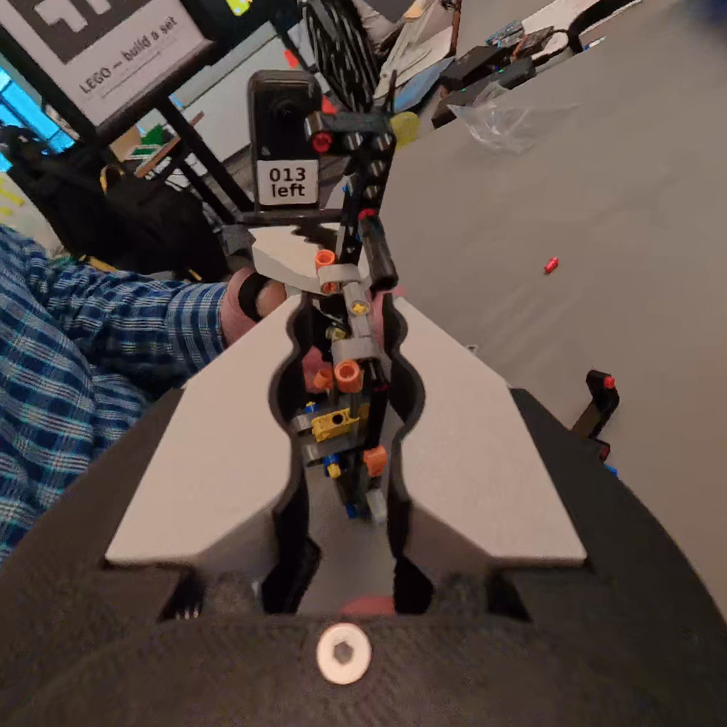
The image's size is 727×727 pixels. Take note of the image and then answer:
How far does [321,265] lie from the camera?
164mm

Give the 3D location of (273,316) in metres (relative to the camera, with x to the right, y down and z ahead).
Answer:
(-0.024, -0.013, 0.116)

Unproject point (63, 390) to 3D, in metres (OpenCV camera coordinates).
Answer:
(-0.190, 0.016, 0.278)

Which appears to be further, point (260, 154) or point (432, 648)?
point (260, 154)

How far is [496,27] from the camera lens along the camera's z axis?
0.779 meters

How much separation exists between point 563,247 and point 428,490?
0.281 meters

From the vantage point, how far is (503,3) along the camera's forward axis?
0.860 meters

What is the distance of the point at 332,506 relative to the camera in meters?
0.270

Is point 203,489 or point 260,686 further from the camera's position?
point 203,489

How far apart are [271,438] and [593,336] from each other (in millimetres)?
219

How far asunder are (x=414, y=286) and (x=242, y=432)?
0.304 meters

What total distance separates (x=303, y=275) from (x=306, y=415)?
0.056 metres

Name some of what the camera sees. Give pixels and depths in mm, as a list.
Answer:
- plastic bag [503,122]: 469 mm
- assembly [339,423]: 172 mm
- small black sub-assembly [600,404]: 212 mm

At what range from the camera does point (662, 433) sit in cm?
19.9

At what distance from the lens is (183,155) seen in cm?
283.1

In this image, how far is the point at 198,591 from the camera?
6.4cm

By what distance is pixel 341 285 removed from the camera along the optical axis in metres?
0.164
